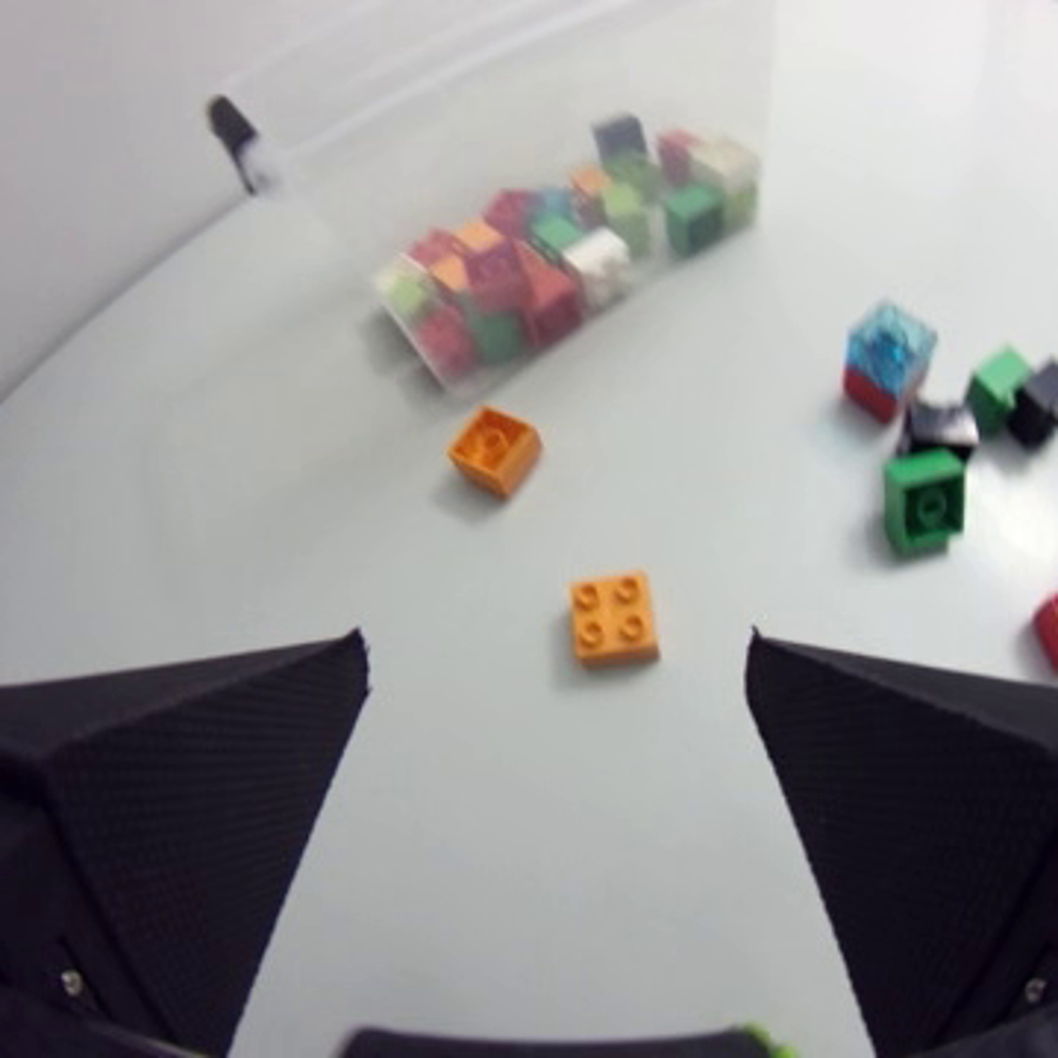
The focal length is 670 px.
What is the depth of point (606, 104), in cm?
26.1
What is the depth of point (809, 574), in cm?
26.4
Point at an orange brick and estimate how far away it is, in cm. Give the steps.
Pixel: (612, 621)
Edges: (606, 577), (616, 664)
Size in the image = sqrt((616 - 606)^2 + (664 - 577)^2) = 88 px
True size ≈ 3.5 cm
Distance from the camera = focal length * true size / size in the image = 670 * 3.5 / 88 = 26.6 cm
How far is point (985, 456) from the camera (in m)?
0.269
